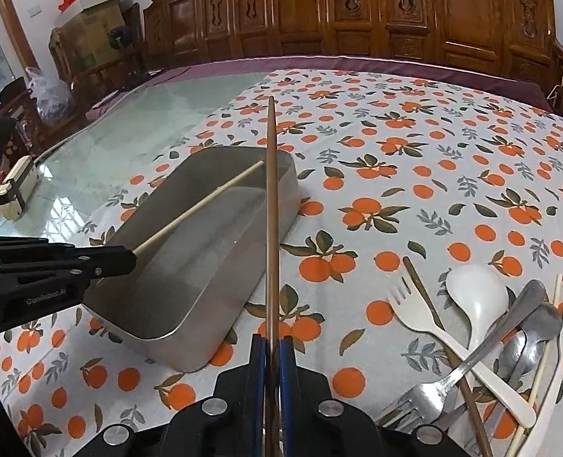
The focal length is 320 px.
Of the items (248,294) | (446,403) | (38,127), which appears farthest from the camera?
(38,127)

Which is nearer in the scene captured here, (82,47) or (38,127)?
(38,127)

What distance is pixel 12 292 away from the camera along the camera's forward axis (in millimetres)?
102

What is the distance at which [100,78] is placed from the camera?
1.465 metres

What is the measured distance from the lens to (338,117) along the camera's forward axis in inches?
17.77

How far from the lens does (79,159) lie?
1.956 feet

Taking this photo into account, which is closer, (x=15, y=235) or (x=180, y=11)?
(x=15, y=235)

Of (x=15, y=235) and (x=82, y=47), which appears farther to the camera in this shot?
(x=82, y=47)

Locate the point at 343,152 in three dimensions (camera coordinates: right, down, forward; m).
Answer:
(0.075, -0.094, 0.375)

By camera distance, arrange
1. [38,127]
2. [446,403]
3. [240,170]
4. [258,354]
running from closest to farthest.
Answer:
1. [258,354]
2. [446,403]
3. [240,170]
4. [38,127]

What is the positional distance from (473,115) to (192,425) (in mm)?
542

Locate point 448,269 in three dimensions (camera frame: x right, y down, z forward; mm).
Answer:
(136, 30, 230)

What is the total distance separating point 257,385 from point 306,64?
3.973 ft

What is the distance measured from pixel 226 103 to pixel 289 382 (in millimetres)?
589

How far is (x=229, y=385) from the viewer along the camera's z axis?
0.284 feet

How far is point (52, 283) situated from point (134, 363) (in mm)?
122

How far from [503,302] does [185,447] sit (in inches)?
8.63

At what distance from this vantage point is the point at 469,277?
0.668ft

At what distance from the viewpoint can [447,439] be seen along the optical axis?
0.186 feet

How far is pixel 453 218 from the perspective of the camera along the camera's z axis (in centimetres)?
26.8

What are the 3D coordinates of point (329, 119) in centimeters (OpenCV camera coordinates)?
(7.1, -16.5, 45.0)

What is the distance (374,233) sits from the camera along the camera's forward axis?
27.1 cm

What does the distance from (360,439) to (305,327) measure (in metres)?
0.158
